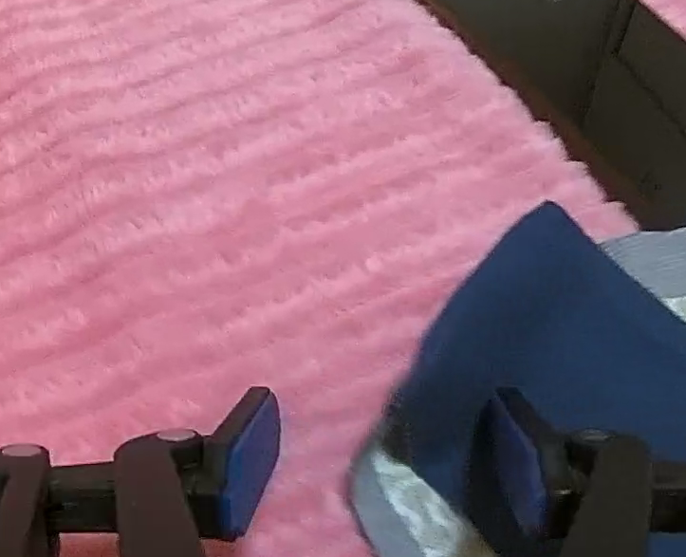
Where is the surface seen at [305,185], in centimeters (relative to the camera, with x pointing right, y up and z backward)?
(-1.1, 2.6, -19.6)

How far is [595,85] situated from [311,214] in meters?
0.106

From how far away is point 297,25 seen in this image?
235mm

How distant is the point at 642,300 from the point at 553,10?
125 millimetres

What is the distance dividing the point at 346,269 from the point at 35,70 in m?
0.141

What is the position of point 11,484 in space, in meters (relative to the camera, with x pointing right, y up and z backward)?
(-0.045, -0.028, -0.085)

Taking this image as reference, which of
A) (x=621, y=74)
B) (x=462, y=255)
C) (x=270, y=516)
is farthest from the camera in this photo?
(x=621, y=74)

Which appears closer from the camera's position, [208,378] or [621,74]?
[208,378]

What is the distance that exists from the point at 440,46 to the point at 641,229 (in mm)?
93

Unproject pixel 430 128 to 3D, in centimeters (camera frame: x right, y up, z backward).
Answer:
(2.6, 4.5, -20.7)

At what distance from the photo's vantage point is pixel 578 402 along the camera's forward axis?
0.480 ft

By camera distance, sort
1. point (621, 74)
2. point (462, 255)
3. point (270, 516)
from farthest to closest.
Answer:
point (621, 74) > point (462, 255) > point (270, 516)

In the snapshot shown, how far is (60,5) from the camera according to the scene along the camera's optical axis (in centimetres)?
24.8

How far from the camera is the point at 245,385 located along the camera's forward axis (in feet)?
0.536

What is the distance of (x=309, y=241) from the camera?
18.6cm

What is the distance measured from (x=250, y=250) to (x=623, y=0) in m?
0.177

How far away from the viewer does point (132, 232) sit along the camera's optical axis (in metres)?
0.188

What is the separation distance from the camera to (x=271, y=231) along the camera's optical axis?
0.615ft

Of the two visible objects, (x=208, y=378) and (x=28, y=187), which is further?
(x=28, y=187)

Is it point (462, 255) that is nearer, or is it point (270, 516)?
point (270, 516)

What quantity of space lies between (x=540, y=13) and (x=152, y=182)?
0.493ft

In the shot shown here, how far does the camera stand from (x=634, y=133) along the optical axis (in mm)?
204

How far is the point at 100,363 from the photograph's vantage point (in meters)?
0.167
